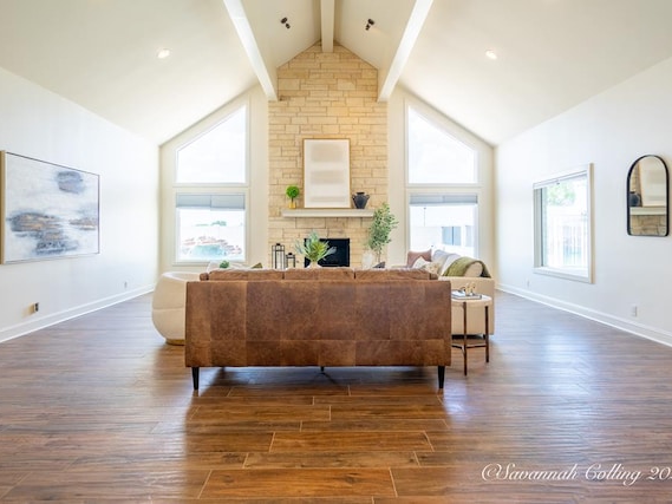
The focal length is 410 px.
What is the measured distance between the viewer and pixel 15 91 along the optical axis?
446cm

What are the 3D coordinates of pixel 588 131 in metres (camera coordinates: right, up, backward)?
(3.32, 1.59, -5.46)

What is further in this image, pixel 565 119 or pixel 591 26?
pixel 565 119

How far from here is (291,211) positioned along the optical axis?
793 cm

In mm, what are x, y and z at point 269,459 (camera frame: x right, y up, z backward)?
(-330, -1035, -2056)

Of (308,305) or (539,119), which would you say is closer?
(308,305)

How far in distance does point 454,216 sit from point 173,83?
577 cm

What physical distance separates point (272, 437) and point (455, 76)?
6357 millimetres

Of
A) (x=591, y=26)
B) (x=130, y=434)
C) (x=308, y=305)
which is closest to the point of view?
(x=130, y=434)

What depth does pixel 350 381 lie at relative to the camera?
316 cm

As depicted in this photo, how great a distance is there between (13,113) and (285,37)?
14.2 feet

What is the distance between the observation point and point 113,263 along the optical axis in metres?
6.58

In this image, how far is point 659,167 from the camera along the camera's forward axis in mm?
4271

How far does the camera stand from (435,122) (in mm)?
8492

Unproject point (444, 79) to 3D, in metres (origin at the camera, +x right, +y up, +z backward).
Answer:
(1.85, 2.93, -7.04)

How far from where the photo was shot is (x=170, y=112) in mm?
7268

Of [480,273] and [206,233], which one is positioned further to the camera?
[206,233]

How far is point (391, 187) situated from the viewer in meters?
8.46

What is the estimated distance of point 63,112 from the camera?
526 cm

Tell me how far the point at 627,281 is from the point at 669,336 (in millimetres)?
817

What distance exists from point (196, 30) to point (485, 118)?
5.06 m

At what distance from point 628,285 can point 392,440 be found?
3986 mm

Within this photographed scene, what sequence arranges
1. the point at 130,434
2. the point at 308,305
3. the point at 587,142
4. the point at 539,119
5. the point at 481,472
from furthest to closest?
the point at 539,119
the point at 587,142
the point at 308,305
the point at 130,434
the point at 481,472
